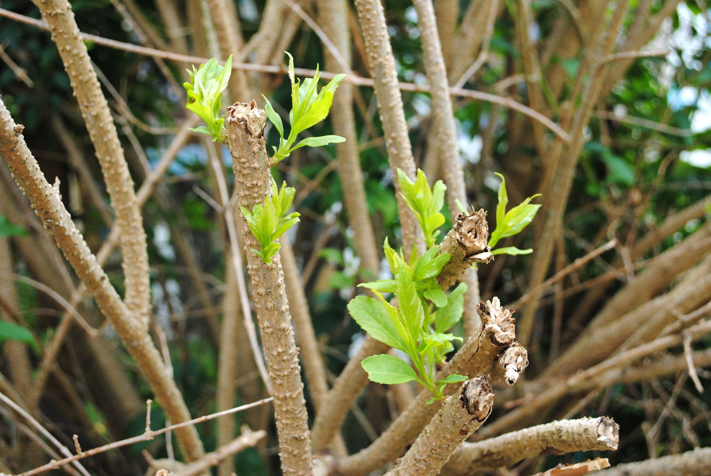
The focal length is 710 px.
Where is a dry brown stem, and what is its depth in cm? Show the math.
Location: (534, 445)
Opposite edges: (443, 467), (618, 427)
Apparent size = sqrt((618 - 443)^2 + (467 - 427)^2) = 180 px
Physical size: about 10.8 cm
Distance = focal length * physical size / apparent size = 710 * 10.8 / 180 = 42.6 cm
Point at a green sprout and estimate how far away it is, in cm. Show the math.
Location: (411, 322)
Opposite edges: (400, 252), (429, 403)
Apparent size = sqrt((429 - 400)^2 + (403 - 252)^2) = 154 px
Physical size: about 8.6 cm
Distance = focal length * physical size / apparent size = 710 * 8.6 / 154 = 39.6 cm
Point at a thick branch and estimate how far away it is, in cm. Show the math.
Location: (464, 246)
Opposite edges: (444, 288), (482, 209)
Apparent size = sqrt((482 - 444)^2 + (288 - 209)^2) = 88 px
Physical size: about 4.8 cm
Distance = focal length * physical size / apparent size = 710 * 4.8 / 88 = 38.7 cm
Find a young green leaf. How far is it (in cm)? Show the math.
Location: (304, 112)
Opposite edges: (273, 164), (317, 67)
Apparent size = sqrt((317 - 273)^2 + (164 - 67)^2) = 107 px
Physical size: about 5.7 cm
Distance = focal length * physical size / apparent size = 710 * 5.7 / 107 = 37.8 cm
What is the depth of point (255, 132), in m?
0.37
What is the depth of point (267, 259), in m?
0.38
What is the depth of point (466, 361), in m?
0.40
